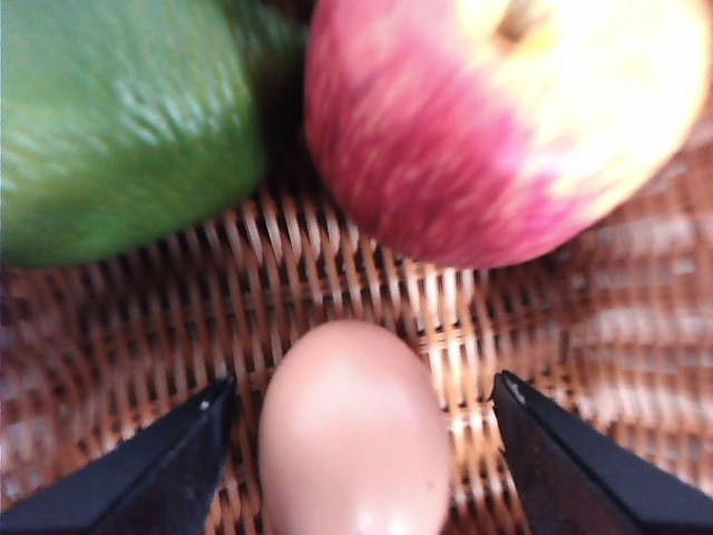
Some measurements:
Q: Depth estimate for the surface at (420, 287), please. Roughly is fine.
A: I'd estimate 0.14 meters.
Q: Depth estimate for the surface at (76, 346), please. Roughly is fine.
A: I'd estimate 0.13 meters.
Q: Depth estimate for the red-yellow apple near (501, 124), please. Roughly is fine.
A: I'd estimate 0.07 meters.
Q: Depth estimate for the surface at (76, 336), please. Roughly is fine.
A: I'd estimate 0.13 meters.
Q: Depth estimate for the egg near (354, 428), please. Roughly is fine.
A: I'd estimate 0.10 meters.
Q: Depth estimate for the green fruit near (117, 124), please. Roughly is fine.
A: I'd estimate 0.09 meters.
